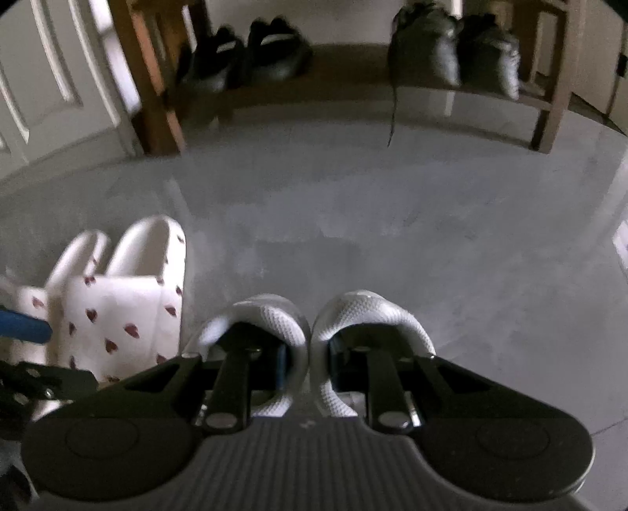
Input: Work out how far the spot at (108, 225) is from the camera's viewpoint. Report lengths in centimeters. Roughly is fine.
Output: 36
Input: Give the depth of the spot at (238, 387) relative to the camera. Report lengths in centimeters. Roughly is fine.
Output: 7
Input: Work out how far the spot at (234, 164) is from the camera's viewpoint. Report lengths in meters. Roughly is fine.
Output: 0.40
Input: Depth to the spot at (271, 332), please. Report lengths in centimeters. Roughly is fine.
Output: 11
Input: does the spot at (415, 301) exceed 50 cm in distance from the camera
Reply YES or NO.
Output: NO
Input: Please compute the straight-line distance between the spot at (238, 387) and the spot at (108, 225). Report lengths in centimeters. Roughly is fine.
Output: 41
